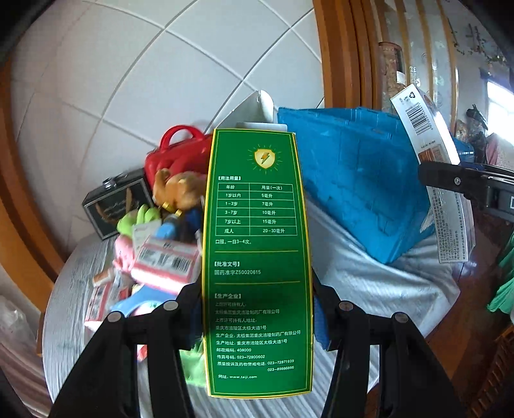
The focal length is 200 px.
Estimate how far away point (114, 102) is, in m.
0.454
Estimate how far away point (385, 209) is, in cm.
31.2
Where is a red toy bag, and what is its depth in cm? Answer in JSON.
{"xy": [180, 154], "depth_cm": 55.0}
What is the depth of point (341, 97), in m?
0.764
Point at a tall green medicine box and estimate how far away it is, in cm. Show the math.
Position in the image: (257, 257)
Opposite edges: (202, 264), (310, 261)
Size in pixels = √((310 - 202)² + (264 - 261)²) = 108 px
Real size ≈ 5.2 cm
Distance from the camera = focal length × real size / size in pixels = 200 × 5.2 / 108 = 9.6 cm
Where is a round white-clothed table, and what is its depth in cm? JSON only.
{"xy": [369, 273], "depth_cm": 37.0}
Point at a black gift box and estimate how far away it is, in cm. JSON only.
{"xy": [119, 203], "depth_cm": 55.3}
